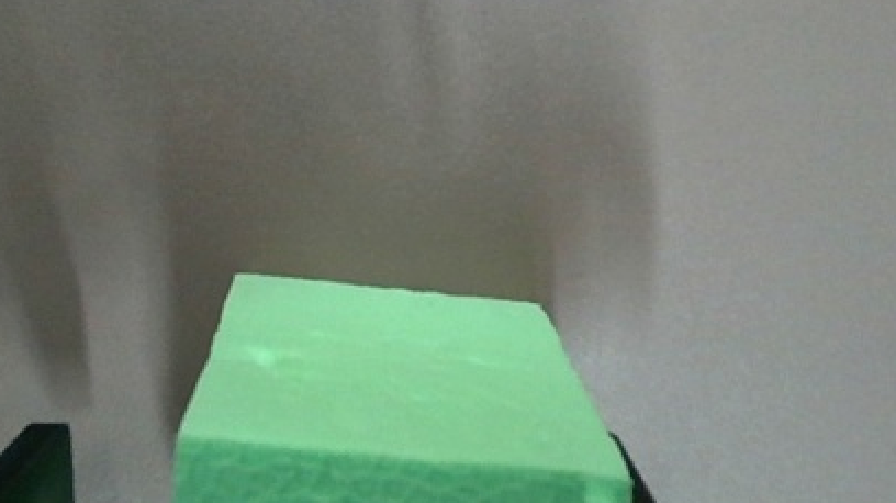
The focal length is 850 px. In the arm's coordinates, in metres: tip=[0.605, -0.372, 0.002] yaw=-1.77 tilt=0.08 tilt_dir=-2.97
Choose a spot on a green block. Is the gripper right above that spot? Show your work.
Green block: at (383, 484)
Going straight down, the gripper lands at: (325, 453)
Offset right in the image ≈ 0.010 m
Offset up in the image ≈ 0.028 m, ignoring height (the point only appears below the landing spot because of the viewpoint)
Image right, in the arm's axes = (cos(yaw), sin(yaw)) = (cos(-1.77), sin(-1.77)) = (-0.198, -0.980)
Image up, in the arm's axes = (-sin(yaw), cos(yaw)) = (0.980, -0.198)
Move = offset right × image right + offset up × image up = 0.010 × (-0.198, -0.980) + 0.028 × (0.980, -0.198) = (0.025, -0.015) m
Goal = tip + move = (0.605, -0.372) + (0.025, -0.015) = (0.630, -0.387) m
Distance to move = √(0.025² + (-0.015)²) = 0.029 m
Lined up (within 0.02 m)? 0.029 ≥ 0.02, so no
